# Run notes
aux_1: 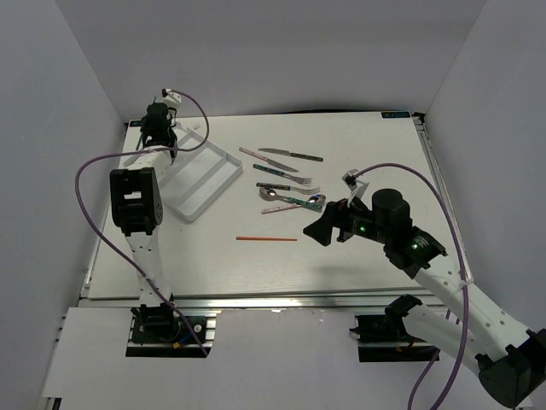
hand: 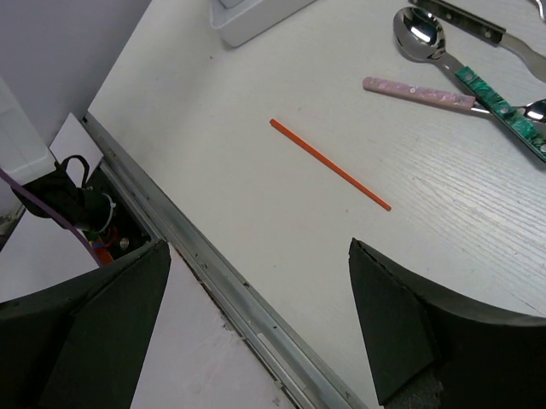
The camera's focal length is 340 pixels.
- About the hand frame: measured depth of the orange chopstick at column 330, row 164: 14.5 in
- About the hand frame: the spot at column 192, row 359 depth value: 15.8 in
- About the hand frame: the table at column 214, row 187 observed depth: 17.8 in
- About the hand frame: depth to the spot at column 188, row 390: 15.5 in
